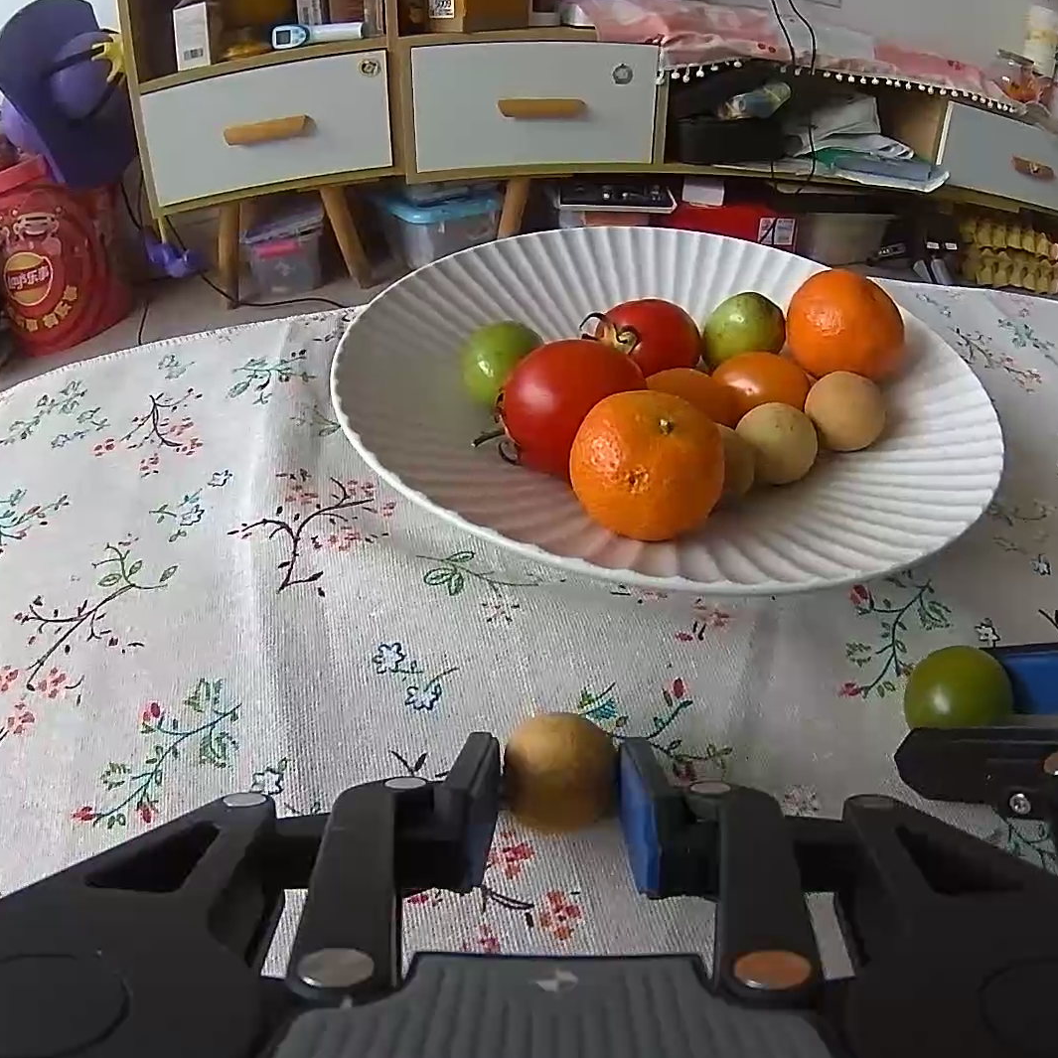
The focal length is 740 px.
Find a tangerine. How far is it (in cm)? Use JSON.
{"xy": [647, 456], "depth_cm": 16.1}
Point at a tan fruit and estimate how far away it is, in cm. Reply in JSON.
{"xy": [779, 433], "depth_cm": 19.8}
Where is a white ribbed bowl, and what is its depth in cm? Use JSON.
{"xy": [867, 515], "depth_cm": 18.3}
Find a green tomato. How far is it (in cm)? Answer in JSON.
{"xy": [962, 684], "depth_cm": 14.7}
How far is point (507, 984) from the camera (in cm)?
5.8
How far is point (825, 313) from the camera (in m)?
0.210
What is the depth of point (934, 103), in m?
0.950
